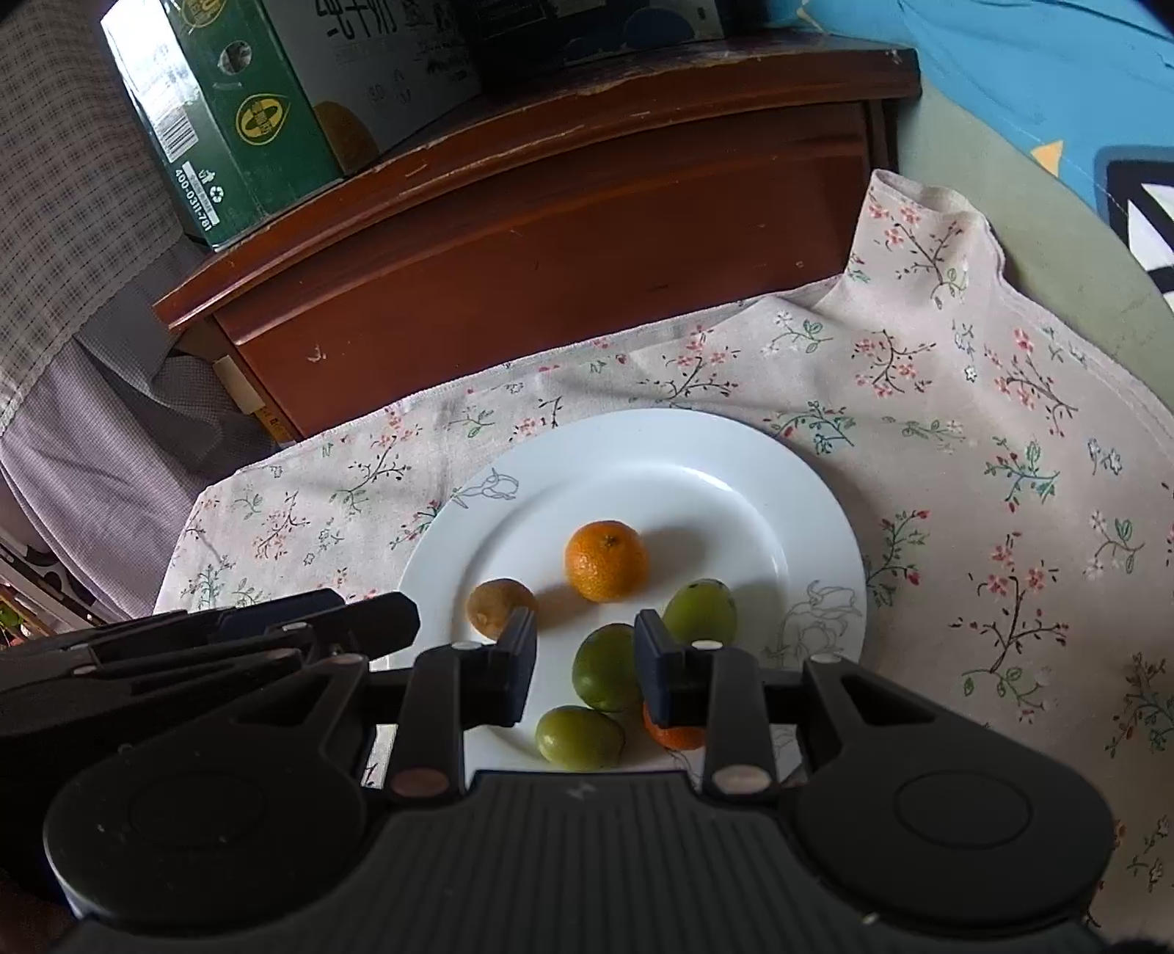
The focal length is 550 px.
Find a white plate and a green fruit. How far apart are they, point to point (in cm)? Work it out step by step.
White plate: at (771, 470), depth ~ 23.1 cm
Green fruit: at (606, 666), depth ~ 17.9 cm
Gap in the image plane ~ 10.2 cm
Depth gap = 23.1 - 17.9 = 5.2 cm
Distance = sqrt(gap in the image plane**2 + depth gap**2) = sqrt(10.2**2 + 5.2**2) = 11.4 cm
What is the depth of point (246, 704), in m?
0.07
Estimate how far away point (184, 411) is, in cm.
45.7
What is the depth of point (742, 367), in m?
0.30
